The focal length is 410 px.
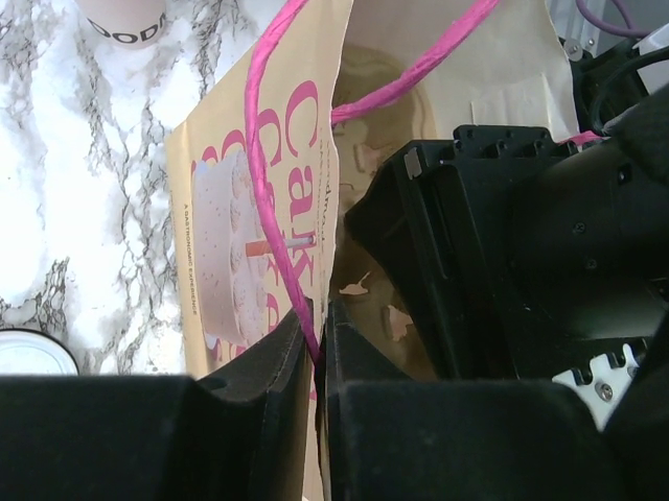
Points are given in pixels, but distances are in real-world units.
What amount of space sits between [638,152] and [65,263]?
392 millimetres

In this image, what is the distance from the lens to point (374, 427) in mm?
32

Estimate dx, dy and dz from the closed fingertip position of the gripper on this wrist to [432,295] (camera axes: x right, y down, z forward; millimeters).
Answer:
(38, -5, -12)

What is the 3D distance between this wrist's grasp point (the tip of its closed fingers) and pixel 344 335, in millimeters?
46

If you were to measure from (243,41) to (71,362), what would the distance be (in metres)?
0.328

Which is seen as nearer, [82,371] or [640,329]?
[640,329]

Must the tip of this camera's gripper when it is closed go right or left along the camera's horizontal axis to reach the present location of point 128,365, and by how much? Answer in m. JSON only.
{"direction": "left", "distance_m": 0.175}

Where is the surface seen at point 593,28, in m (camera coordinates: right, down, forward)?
(0.335, -0.297, 0.530)

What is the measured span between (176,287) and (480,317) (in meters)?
0.307

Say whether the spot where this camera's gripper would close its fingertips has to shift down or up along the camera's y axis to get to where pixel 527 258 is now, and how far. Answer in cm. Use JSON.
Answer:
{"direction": "up", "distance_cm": 1.8}

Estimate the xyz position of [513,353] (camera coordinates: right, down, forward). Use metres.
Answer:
(0.052, 0.029, 0.119)

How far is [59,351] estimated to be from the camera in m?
0.320

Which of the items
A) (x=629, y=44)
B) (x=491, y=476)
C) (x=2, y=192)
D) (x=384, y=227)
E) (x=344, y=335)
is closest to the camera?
(x=491, y=476)

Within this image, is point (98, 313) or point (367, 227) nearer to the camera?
point (367, 227)

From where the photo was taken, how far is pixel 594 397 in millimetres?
130

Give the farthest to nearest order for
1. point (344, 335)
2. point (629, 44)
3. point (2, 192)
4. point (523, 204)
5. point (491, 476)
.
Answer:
point (629, 44) > point (2, 192) > point (523, 204) > point (344, 335) > point (491, 476)

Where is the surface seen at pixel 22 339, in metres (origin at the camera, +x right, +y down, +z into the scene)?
(-0.241, 0.065, 0.310)

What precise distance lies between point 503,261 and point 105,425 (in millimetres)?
116

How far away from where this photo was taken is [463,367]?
0.133 meters

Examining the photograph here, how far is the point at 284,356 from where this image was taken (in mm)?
90

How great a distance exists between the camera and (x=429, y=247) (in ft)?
0.452

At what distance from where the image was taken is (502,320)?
0.393 ft

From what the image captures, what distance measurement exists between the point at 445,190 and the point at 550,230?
0.034 metres

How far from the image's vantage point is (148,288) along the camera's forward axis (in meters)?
0.361

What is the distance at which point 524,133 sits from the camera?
0.483 feet

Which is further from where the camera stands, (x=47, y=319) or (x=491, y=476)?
(x=47, y=319)
